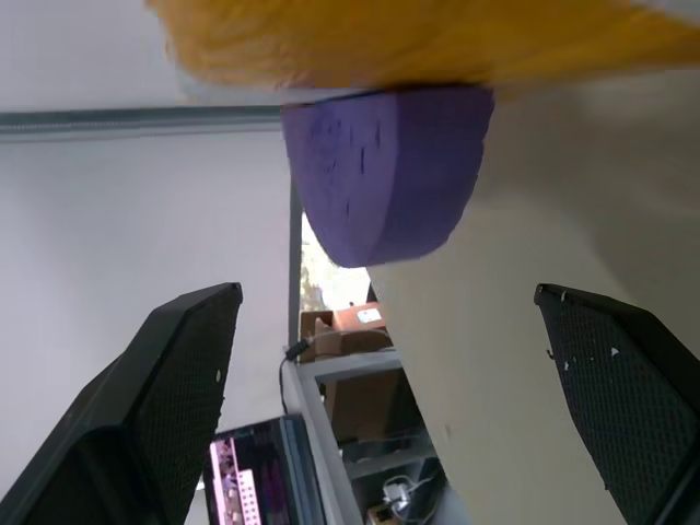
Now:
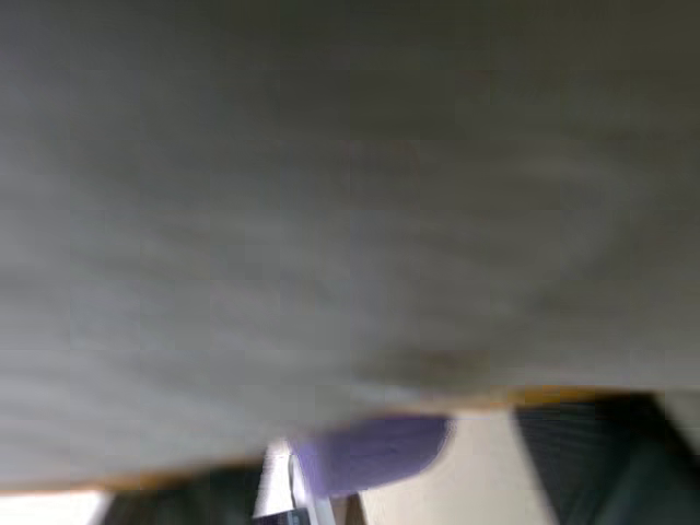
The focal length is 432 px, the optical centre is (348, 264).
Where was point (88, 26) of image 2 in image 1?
out of view
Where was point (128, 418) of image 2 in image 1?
out of view
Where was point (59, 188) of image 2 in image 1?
out of view
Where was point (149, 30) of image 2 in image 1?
out of view
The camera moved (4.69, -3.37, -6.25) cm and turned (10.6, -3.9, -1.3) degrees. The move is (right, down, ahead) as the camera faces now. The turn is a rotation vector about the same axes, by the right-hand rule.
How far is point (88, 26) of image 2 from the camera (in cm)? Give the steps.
Same point in image 1: out of view, so can't triangulate
Estimated depth: about 2.4 cm
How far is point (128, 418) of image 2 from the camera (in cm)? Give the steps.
Same point in image 1: out of view, so can't triangulate
Estimated depth: about 5.6 cm
